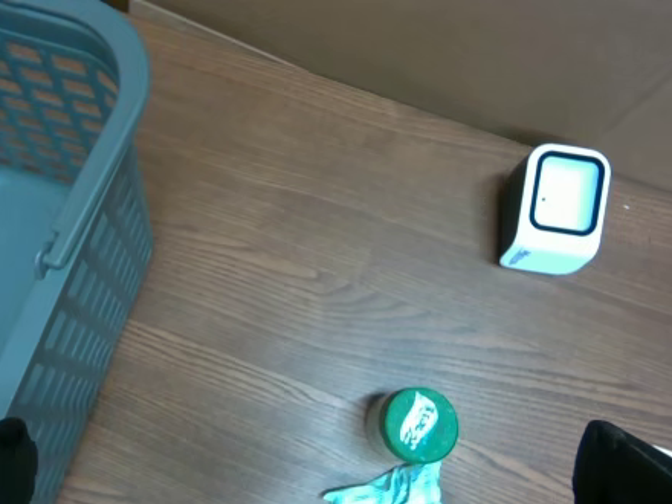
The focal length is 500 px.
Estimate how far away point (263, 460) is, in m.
0.498
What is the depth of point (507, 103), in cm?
58.7
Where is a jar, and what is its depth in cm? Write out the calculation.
Position in the image: (411, 417)
Edges: (407, 388), (417, 464)
Size in the image = sqrt((417 - 407)^2 + (464 - 388)^2) = 77 px
Real size ≈ 6.4 cm
Distance from the camera = focal length * real size / size in the image = 500 * 6.4 / 77 = 41.6 cm
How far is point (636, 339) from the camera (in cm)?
55.5
